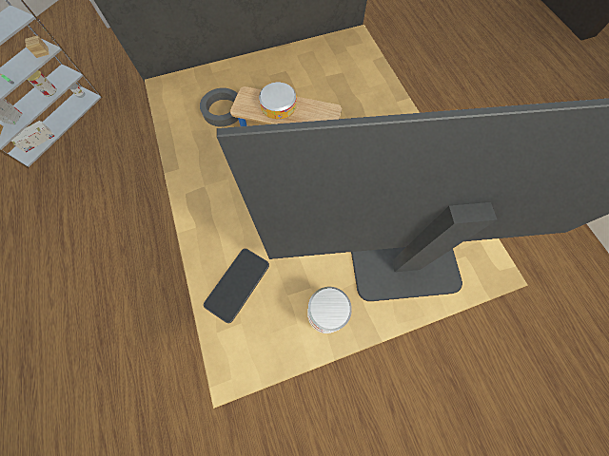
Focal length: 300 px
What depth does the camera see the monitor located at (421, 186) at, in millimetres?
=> ~327 mm
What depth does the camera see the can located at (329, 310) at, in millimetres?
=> ~499 mm
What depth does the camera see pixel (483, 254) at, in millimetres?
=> ~647 mm
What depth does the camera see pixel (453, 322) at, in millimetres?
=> ~1327 mm
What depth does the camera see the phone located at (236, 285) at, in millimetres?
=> ~616 mm
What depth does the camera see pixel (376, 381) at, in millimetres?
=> ~1243 mm
